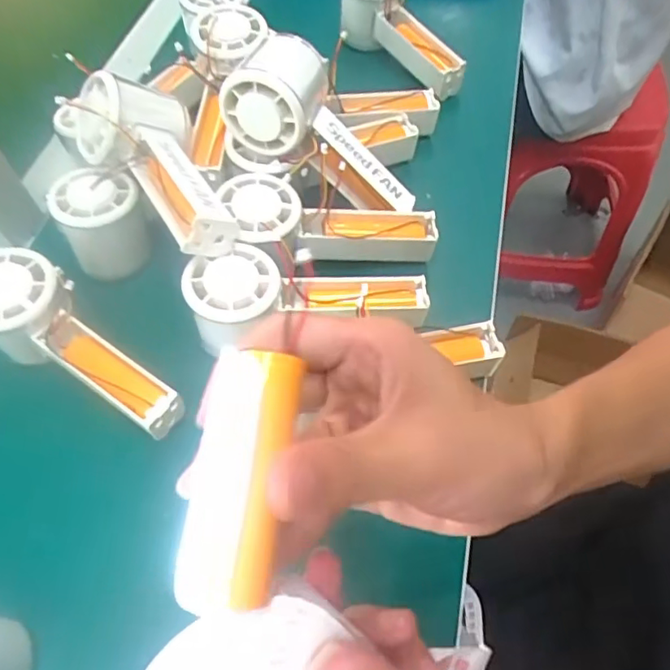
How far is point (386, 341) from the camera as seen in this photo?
0.652 feet

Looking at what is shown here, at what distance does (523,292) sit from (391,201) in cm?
89.4

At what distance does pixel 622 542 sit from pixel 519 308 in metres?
0.955

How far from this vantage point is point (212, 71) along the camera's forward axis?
0.425 meters

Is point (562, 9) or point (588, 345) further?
point (588, 345)

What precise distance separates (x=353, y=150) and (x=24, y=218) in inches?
9.88

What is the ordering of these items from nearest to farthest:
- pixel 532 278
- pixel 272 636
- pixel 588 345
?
pixel 272 636, pixel 588 345, pixel 532 278

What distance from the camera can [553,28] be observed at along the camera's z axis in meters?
0.771

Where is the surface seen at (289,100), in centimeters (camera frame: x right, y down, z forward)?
(-2.8, -14.5, 34.7)

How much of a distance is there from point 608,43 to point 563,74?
2.71 inches

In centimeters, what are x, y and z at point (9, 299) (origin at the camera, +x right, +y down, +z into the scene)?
(-19.3, -2.1, 33.3)

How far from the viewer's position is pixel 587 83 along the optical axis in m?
0.779

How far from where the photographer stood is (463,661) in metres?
0.218

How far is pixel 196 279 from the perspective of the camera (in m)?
0.336

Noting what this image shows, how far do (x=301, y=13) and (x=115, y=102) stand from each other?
1.144 feet

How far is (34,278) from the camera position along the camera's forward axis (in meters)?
0.344

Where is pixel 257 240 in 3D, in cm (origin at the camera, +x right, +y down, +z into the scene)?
(-4.9, -6.0, 35.6)

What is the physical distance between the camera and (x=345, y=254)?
0.399m

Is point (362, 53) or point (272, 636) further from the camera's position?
point (362, 53)

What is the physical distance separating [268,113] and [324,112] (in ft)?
0.147

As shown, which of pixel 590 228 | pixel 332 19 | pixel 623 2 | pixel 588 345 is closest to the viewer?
pixel 332 19

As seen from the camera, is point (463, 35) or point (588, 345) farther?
point (588, 345)

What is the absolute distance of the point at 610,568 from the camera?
354mm
